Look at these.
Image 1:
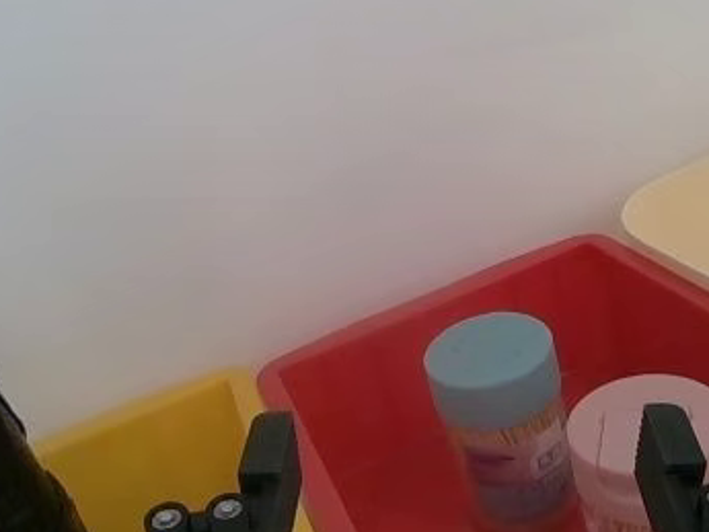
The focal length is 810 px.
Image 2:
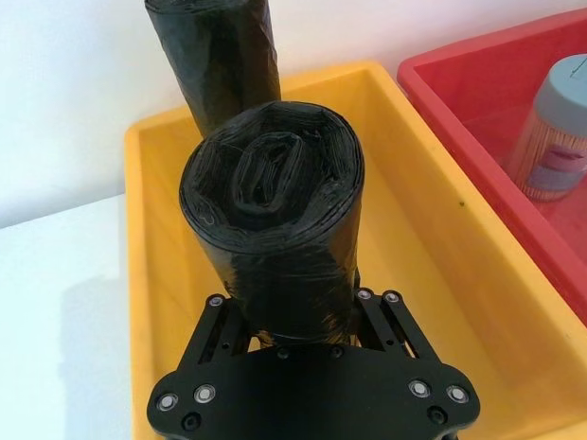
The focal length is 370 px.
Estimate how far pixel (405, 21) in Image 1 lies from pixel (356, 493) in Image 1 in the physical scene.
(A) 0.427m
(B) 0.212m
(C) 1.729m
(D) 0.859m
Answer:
B
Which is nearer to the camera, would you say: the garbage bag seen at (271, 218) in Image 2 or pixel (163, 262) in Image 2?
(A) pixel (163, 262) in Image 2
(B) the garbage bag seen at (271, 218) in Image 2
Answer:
B
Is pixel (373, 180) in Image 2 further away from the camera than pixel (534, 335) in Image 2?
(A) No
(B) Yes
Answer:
B
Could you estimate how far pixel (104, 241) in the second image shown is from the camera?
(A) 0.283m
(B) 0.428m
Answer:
A
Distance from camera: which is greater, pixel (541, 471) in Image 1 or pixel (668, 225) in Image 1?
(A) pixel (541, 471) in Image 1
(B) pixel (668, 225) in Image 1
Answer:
B
